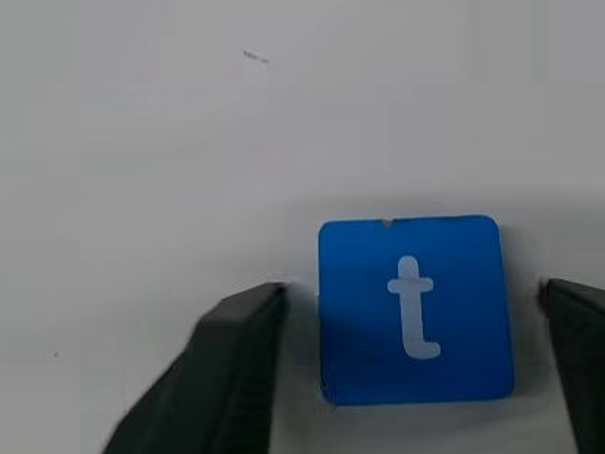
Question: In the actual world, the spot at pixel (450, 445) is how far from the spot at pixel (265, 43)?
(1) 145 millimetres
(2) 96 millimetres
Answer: 2

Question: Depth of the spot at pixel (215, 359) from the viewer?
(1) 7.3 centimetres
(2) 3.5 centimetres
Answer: 1

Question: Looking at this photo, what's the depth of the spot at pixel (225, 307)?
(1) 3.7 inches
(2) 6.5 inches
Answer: 1

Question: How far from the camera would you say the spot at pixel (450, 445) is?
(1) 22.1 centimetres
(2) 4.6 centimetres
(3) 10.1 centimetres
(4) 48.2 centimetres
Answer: 3

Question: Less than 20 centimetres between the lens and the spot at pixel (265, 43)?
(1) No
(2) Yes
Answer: 2

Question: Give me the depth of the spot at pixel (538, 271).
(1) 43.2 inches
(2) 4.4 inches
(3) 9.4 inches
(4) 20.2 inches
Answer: 2

